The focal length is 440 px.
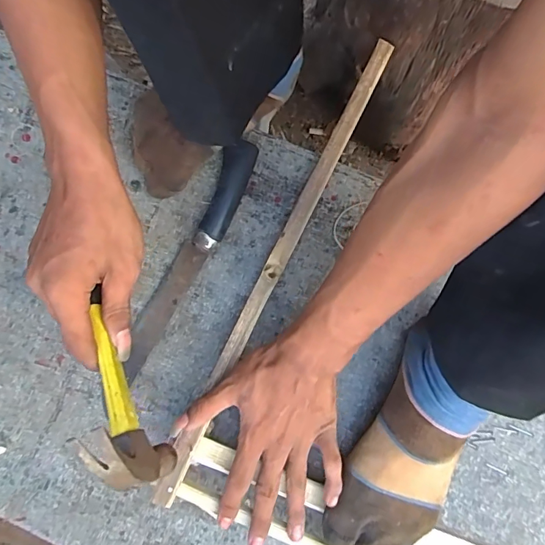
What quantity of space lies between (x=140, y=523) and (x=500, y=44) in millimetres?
454

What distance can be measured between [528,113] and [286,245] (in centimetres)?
25.6

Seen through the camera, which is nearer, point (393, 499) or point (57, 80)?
point (57, 80)

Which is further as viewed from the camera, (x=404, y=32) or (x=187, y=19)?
(x=404, y=32)

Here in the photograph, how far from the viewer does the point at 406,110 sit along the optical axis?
59.5 cm

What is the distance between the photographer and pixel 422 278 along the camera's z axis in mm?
283

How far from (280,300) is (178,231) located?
129mm

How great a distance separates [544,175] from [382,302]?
12.4 cm

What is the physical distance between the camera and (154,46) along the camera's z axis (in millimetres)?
283

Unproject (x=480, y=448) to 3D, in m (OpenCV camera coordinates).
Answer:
(0.194, 0.165, 0.407)

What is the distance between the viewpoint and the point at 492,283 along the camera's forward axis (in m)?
0.294

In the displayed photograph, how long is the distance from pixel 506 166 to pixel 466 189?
22 mm

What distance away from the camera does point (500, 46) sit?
203 millimetres

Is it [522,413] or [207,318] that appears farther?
[207,318]

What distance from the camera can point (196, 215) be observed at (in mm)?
454

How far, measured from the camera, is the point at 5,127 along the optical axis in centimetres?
47.2

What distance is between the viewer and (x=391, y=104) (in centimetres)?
59.3

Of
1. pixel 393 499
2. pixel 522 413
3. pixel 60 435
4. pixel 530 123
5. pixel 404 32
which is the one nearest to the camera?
pixel 530 123

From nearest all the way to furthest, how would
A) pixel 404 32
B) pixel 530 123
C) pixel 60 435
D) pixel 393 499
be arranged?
1. pixel 530 123
2. pixel 393 499
3. pixel 60 435
4. pixel 404 32

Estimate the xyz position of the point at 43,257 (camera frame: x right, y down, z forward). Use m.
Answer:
(-0.151, -0.010, 0.287)

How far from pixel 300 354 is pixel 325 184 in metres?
0.194

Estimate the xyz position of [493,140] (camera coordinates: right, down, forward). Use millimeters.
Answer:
(112, -67, 220)

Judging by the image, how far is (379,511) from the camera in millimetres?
362
